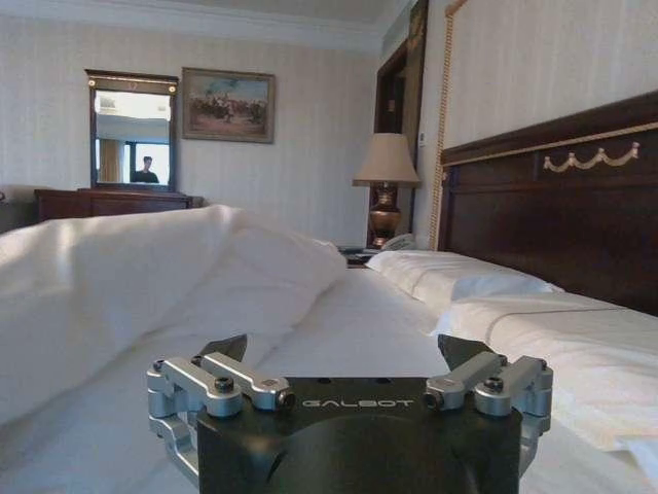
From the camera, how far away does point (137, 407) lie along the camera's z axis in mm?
461

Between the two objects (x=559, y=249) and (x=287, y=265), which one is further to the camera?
(x=559, y=249)

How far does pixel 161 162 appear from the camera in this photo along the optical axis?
3552 millimetres

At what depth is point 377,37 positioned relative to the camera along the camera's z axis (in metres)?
3.710

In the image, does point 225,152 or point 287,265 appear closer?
point 287,265

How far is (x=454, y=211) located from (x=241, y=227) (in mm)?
1582

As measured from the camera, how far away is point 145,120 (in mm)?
3487

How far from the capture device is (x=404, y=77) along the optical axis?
344.9cm

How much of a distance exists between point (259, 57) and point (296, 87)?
16.43 inches

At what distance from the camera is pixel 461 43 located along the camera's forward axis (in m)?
2.098

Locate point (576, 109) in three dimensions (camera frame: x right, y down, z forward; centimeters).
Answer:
(81.1, -44.9, 128.7)

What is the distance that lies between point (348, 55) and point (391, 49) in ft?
1.581

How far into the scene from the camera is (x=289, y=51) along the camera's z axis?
3.618 metres

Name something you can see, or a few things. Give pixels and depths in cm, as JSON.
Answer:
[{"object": "pillows", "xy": [463, 278], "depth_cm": 126.7}]

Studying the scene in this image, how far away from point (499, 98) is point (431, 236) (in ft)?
2.804

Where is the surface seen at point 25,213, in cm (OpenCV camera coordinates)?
(-228.8, -27.0, 304.7)

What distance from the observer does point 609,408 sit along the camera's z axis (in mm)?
554
